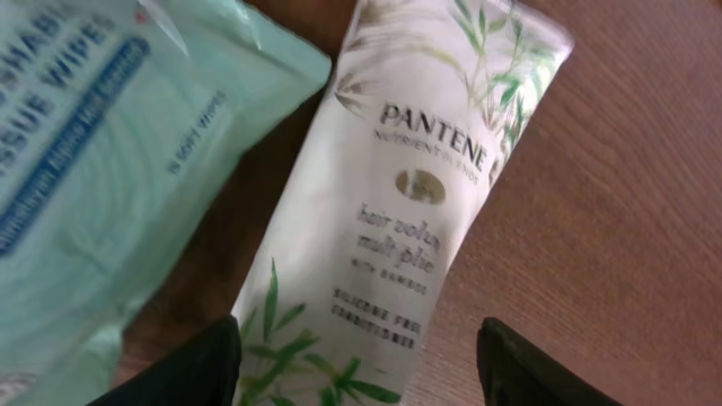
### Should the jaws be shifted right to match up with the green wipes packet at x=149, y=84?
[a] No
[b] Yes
[a]

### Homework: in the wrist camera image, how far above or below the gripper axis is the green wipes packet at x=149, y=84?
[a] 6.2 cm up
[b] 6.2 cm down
[a]

